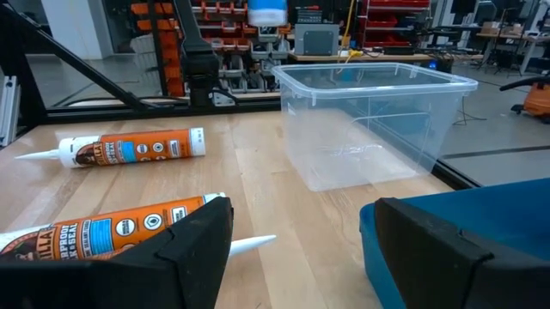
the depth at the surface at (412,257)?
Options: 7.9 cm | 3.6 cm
7.9 cm
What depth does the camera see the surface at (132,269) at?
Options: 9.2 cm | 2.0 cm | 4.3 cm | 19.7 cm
4.3 cm
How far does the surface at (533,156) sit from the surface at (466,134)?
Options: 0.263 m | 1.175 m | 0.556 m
0.556 m
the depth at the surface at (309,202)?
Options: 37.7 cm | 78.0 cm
37.7 cm
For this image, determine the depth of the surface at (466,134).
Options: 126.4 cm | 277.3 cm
277.3 cm
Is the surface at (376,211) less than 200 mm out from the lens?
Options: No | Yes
Yes
